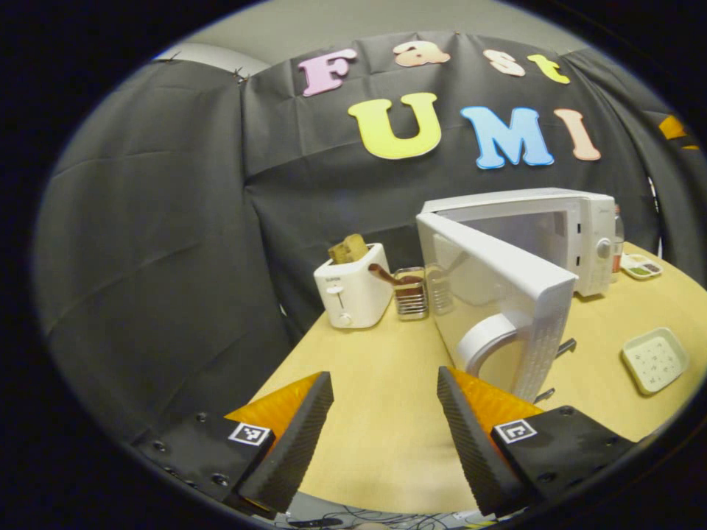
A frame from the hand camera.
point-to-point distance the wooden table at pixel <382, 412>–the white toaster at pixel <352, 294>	29.6 cm
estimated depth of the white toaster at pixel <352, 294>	52.5 cm
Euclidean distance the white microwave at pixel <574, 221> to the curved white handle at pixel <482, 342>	43.5 cm
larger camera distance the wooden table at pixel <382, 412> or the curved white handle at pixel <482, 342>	the wooden table
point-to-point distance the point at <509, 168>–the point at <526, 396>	91.0 cm
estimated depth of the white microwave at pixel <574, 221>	31.1 cm
